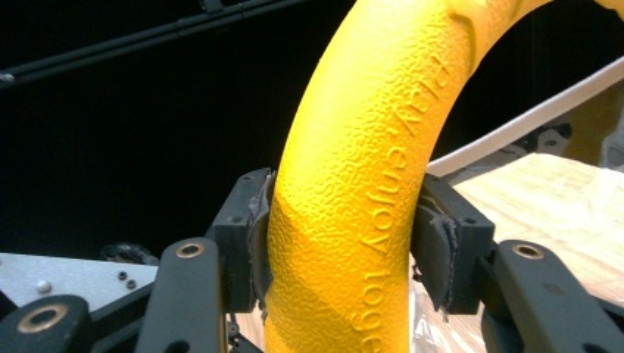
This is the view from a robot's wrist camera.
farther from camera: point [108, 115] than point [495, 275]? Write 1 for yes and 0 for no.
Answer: 1
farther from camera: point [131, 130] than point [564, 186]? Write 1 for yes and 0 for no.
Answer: 1
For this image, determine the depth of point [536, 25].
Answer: 106.1 centimeters
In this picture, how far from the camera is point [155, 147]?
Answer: 96.4 centimeters
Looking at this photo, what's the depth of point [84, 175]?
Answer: 93.1 centimeters
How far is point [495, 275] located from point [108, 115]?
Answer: 105.1 centimeters
